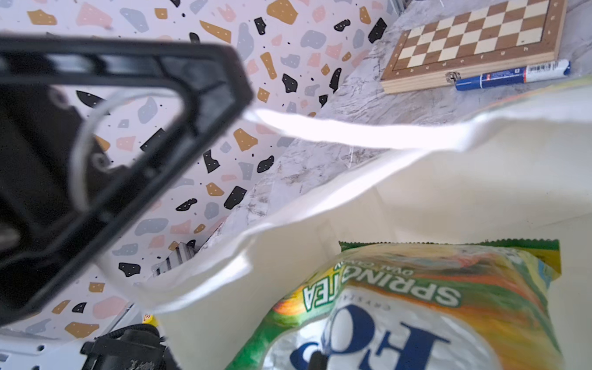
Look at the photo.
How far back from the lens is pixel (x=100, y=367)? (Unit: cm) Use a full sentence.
The estimated depth of pixel (x=100, y=367) from the camera is 32.4 centimetres.
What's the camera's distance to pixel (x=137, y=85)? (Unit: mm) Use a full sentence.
The depth of pixel (x=137, y=85) is 76 millimetres.
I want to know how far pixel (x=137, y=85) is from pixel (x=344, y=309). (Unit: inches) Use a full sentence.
distance from pixel (x=137, y=85) to pixel (x=344, y=309) is roughly 3.0 inches
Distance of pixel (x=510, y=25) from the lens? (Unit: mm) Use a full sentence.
Along the camera's viewing axis, pixel (x=510, y=25) is 381 millimetres out.
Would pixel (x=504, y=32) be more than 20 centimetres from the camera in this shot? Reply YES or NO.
YES
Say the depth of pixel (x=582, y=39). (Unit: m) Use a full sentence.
The distance from the camera to pixel (x=582, y=39) is 0.335 metres.
